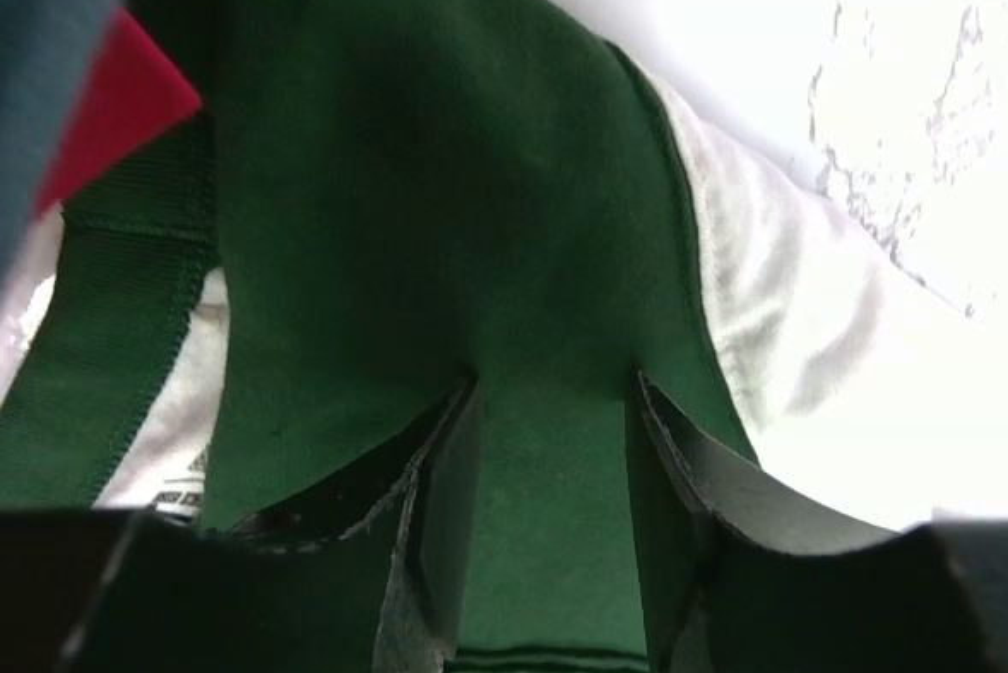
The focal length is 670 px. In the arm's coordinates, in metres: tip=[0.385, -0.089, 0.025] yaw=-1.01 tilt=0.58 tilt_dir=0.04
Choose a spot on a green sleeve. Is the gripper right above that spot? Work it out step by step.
Green sleeve: pixel (413, 187)
Spot straight below the gripper: (548, 391)
Gap right in the image ≈ -0.026 m
Gap up in the image ≈ 0.048 m
Image right, in the arm's axes = (cos(yaw), sin(yaw)) = (cos(-1.01), sin(-1.01)) = (0.532, -0.847)
Image up, in the arm's axes = (-sin(yaw), cos(yaw)) = (0.847, 0.532)
Move = gap right * image right + gap up * image up = -0.026 * (0.532, -0.847) + 0.048 * (0.847, 0.532) = (0.027, 0.048) m
New position = tip + move = (0.385, -0.089) + (0.027, 0.048) = (0.412, -0.041) m
Length of the move = sqrt(0.027^2 + 0.048^2) = 0.055 m
Lined up (within 0.02 m)? 0.055 >= 0.02, so no
